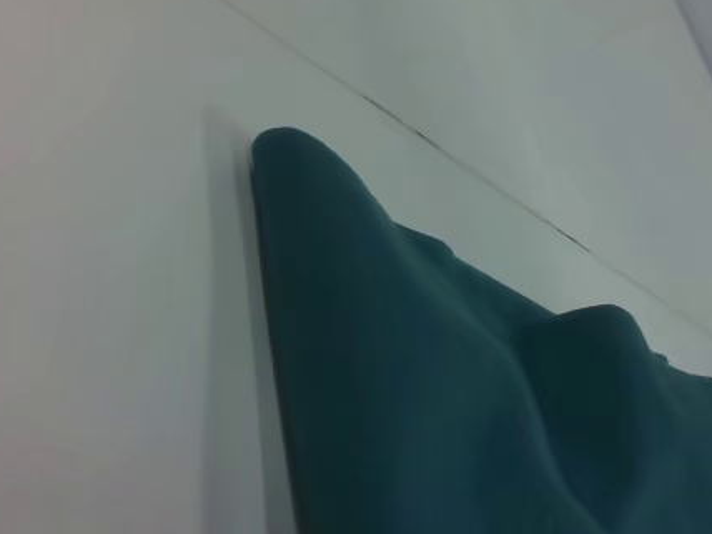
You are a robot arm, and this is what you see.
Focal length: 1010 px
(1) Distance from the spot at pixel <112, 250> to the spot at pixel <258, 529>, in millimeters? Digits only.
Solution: 73
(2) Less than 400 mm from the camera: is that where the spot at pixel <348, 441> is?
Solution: Yep
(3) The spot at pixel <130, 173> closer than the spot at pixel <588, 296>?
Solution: Yep
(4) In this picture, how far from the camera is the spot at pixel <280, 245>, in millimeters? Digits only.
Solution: 274
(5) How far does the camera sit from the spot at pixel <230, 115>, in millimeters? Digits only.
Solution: 306
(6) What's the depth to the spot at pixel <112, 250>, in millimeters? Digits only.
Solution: 236
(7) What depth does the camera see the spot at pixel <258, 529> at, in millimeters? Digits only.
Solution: 226
